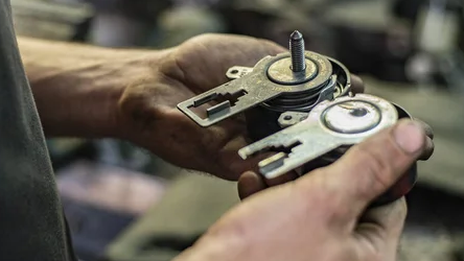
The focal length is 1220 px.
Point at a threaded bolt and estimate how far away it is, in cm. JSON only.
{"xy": [297, 51], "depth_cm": 72.5}
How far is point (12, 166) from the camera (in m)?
0.67
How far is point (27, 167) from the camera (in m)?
0.68
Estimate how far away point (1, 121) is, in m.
0.66
